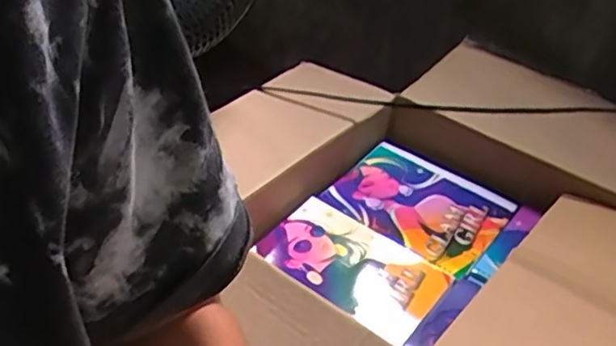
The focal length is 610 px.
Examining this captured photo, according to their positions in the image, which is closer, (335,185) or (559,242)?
(559,242)

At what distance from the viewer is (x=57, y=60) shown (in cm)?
18.4

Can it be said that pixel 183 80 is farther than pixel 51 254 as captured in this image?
Yes

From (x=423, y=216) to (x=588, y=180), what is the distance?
0.20 m

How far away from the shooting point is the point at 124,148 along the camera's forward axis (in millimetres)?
219

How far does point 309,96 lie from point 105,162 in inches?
24.39

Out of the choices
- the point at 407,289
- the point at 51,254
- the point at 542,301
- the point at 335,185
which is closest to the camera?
the point at 51,254

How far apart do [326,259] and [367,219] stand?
0.247 feet

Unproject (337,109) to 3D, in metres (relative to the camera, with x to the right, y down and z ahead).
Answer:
(0.039, -0.083, 0.796)

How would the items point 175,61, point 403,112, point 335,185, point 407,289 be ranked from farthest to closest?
point 403,112
point 335,185
point 407,289
point 175,61

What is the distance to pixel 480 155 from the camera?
83.5 cm

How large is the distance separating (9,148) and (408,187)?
63.4cm

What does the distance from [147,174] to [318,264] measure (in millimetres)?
441

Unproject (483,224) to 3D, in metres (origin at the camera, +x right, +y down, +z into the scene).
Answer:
(0.209, 0.061, 0.725)

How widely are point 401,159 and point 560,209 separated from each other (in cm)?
20.9

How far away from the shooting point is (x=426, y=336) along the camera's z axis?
608 millimetres

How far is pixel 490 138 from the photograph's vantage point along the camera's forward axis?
786 millimetres

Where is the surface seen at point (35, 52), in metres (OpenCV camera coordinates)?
(-0.078, -0.035, 0.174)

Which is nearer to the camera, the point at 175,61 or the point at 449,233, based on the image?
the point at 175,61

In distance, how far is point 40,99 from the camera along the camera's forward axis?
177mm

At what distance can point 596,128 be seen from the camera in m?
0.62

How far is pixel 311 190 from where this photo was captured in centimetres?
78.7

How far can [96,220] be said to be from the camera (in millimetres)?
223
